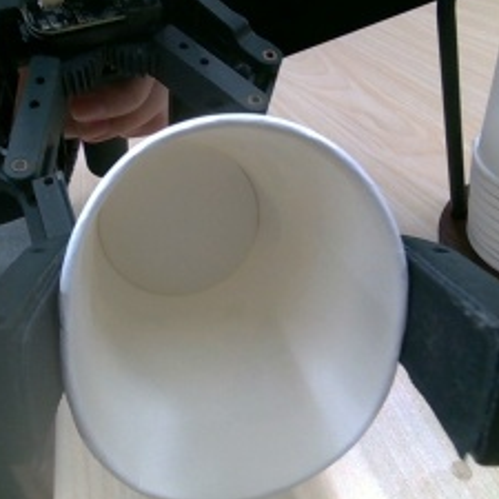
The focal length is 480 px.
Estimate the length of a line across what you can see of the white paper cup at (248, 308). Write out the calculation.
True span ≈ 6.1 cm
Edges: (60, 308), (404, 308)
Span in pixels = 404 − 60 = 344 px
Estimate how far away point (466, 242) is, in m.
0.221
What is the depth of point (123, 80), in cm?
19.9
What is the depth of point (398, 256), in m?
0.085
